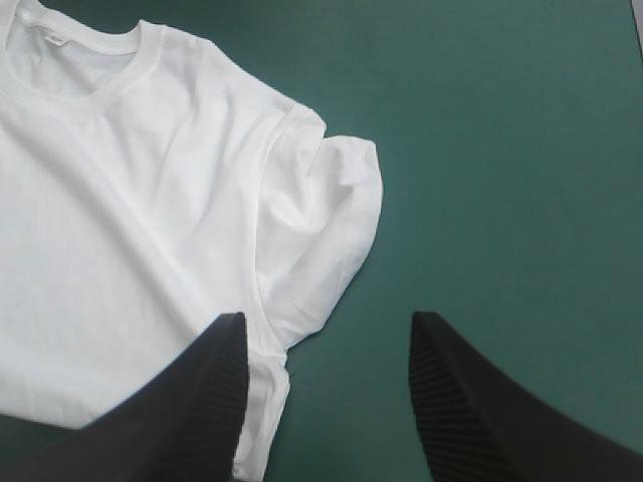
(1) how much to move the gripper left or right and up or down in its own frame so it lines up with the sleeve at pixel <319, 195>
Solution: left: 0.003m; down: 0.060m
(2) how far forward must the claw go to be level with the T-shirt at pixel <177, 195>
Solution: 0.300m
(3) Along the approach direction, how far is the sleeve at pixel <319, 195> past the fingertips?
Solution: 0.302m
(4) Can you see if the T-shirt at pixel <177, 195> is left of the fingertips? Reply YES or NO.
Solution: YES
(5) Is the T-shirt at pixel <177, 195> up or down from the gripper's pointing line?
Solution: down
